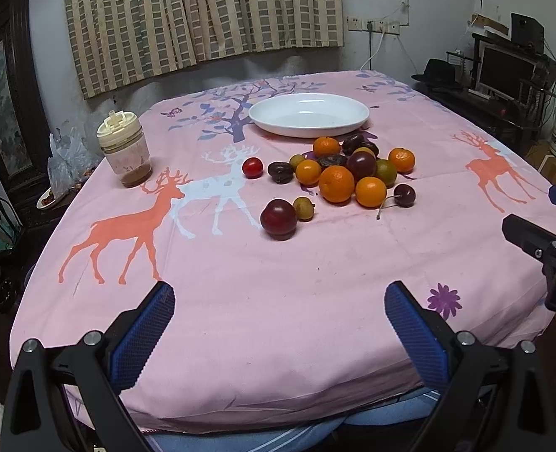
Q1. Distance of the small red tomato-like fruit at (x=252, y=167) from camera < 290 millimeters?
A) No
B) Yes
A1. A)

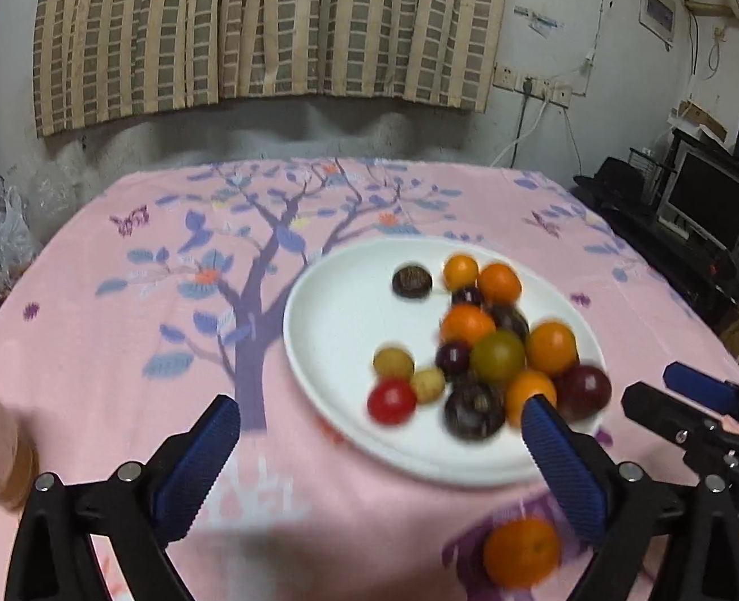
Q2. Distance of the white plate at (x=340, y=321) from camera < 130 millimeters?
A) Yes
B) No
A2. B)

